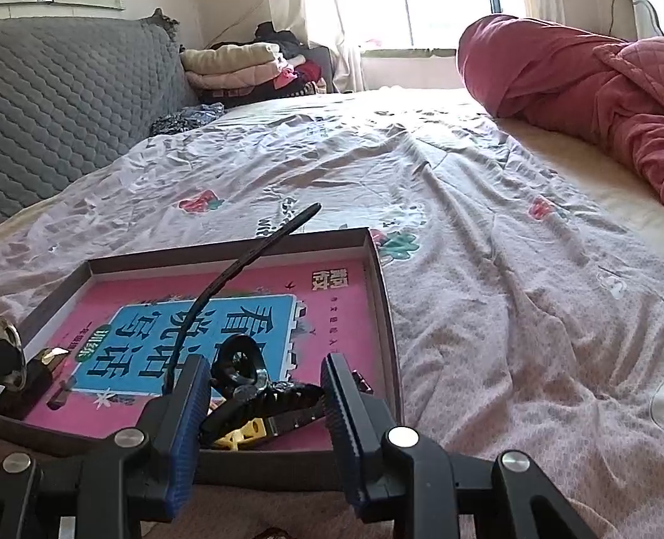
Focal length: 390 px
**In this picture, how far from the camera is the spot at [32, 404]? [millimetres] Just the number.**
204

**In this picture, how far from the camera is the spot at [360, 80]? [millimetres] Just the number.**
2546

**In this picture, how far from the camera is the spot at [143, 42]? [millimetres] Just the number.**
1315

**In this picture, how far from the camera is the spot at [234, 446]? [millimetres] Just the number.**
170

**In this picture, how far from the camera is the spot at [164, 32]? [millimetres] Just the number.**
1516

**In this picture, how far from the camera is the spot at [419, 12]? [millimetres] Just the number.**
2873

